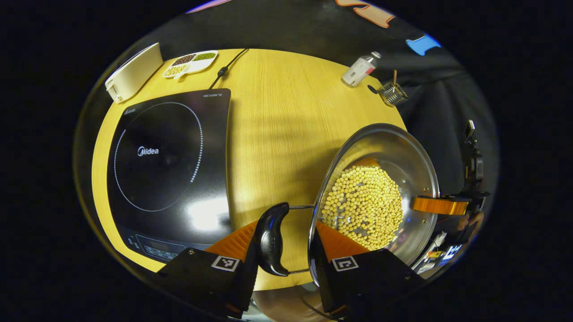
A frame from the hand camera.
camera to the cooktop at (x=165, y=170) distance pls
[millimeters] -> I'd say 161 millimetres.
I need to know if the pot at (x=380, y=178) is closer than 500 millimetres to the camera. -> yes
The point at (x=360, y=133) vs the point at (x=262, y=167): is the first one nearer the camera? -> yes
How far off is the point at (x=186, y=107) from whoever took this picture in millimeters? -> Somewhere near 191 millimetres.
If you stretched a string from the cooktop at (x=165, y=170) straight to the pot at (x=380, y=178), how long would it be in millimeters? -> I'd say 358 millimetres.
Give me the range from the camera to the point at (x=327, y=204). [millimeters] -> 190 millimetres or so.
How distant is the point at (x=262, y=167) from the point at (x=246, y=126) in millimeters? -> About 101 millimetres, straight-line.
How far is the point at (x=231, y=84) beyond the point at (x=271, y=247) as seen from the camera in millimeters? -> About 189 millimetres.
